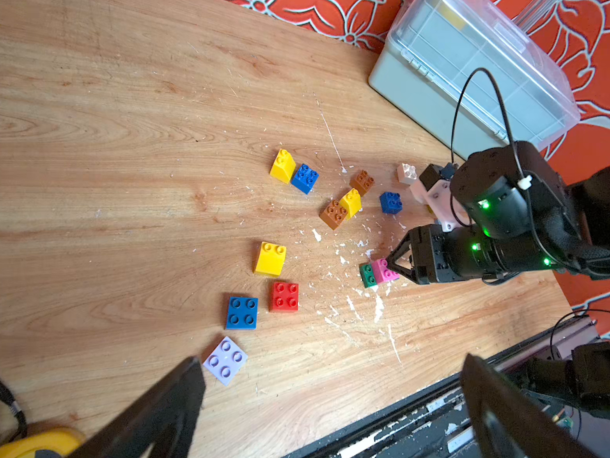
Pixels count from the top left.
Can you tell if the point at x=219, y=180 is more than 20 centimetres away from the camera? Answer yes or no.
Yes.
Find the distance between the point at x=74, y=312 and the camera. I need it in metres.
0.275 metres.
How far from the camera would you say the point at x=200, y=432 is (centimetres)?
27.1 centimetres.
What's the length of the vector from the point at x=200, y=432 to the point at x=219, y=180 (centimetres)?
27.0 centimetres.
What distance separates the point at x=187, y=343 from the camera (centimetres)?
29.5 centimetres.
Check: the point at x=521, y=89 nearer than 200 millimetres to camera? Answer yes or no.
No.
